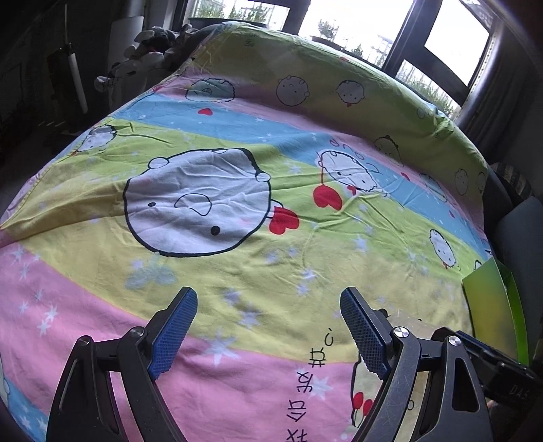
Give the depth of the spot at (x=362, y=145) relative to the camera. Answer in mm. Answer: 401 mm
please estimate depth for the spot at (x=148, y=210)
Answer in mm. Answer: 168 mm
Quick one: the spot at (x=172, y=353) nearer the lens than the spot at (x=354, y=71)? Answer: yes
